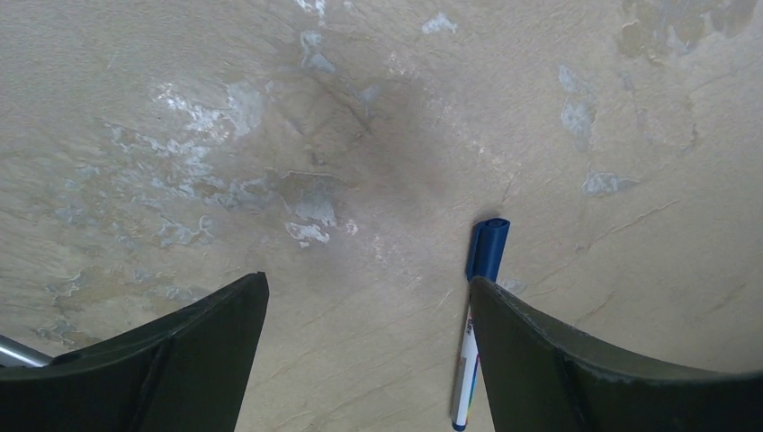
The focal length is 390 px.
1. how far sideways is the marker at (487, 249) from the tool tip
In meters, please. Number only. Positive means right.
0.055
2. Along the gripper's pointing direction, how far is the fingertip plane from the marker at (487, 249), in meters? Number only.
0.030
